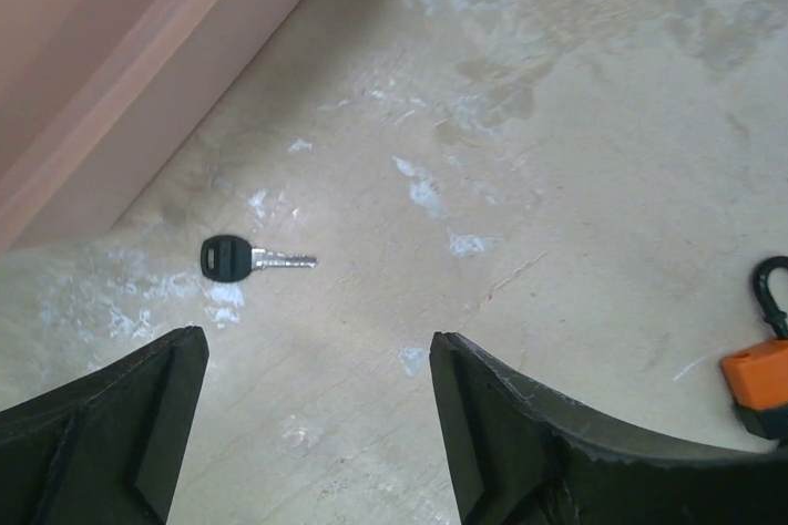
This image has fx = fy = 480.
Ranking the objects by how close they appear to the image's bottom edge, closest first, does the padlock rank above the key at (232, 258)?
yes

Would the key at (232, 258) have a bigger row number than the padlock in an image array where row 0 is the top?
no

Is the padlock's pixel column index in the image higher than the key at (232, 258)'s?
yes

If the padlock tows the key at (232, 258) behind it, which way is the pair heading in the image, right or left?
right

